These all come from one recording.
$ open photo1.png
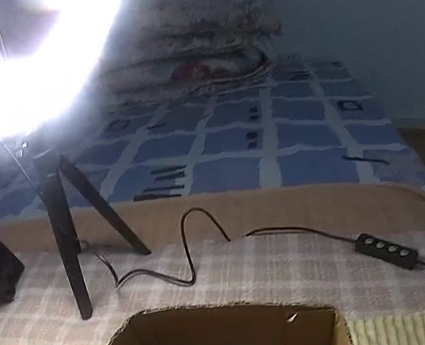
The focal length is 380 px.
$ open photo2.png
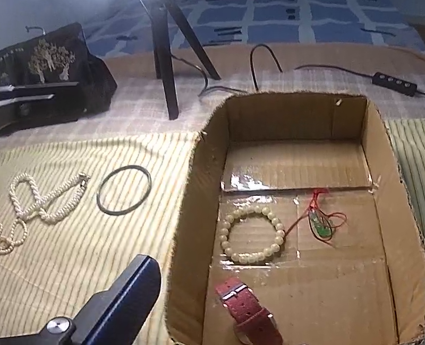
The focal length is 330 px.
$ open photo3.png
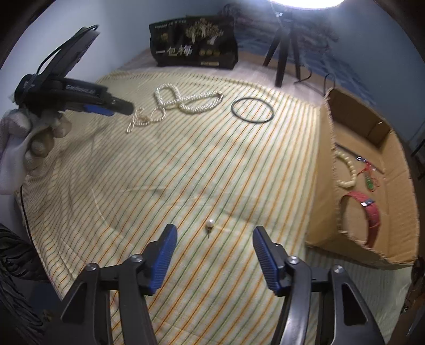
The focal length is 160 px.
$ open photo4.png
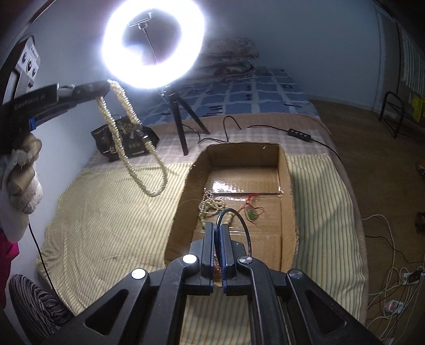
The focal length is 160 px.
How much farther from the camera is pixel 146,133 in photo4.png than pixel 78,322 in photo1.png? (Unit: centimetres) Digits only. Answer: 11.0
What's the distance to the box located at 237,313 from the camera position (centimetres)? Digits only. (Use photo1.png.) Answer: 25.7
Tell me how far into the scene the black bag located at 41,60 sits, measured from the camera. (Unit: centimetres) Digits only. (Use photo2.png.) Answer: 44.9
